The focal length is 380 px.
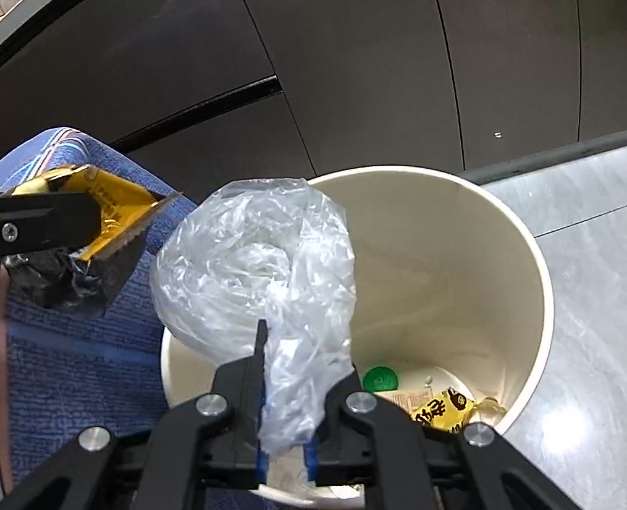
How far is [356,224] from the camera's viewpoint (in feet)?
0.866

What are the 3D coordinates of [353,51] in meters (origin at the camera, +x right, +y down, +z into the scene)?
(0.080, -0.375, 0.631)

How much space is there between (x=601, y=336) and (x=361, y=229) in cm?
57.0

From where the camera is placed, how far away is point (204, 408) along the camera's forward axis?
0.080 m

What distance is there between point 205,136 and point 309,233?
701 millimetres

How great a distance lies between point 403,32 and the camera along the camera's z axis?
23.72 inches

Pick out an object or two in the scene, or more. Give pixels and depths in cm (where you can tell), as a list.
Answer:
- crumpled clear plastic bag (252, 256)
- bin (518, 267): 17.1 cm
- yellow packet (437, 413)
- green cap (380, 378)

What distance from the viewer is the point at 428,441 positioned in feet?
0.261

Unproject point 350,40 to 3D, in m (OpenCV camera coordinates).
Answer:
(0.074, -0.389, 0.615)

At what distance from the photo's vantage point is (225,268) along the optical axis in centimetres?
12.3

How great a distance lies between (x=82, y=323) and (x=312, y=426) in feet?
0.442

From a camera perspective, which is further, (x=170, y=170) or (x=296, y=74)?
(x=170, y=170)

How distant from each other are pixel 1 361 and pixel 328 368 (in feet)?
0.423

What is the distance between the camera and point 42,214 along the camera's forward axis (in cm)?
9.3

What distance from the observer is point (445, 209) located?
0.220 m

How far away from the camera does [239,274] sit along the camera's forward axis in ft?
0.396

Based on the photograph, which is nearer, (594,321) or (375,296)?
(375,296)
